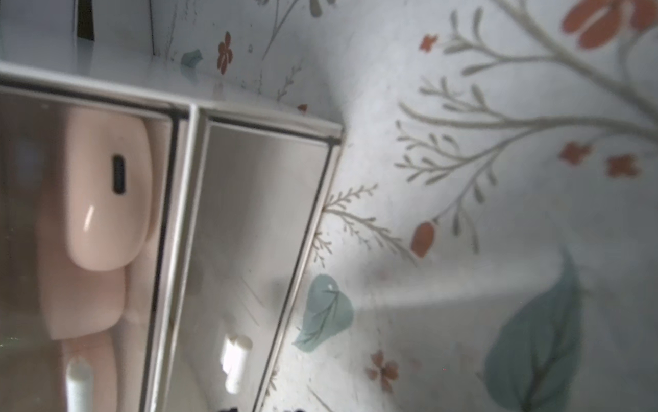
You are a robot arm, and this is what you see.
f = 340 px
As far as I can tell, the surface at (368, 306) is 10.4 centimetres from the camera.
The camera sees the surface at (356, 309) at a depth of 10.7 centimetres.
In this image, the depth of the surface at (460, 157) is roughly 8.7 centimetres.
From the surface at (425, 278) to the surface at (460, 157) it is 2.8 centimetres.
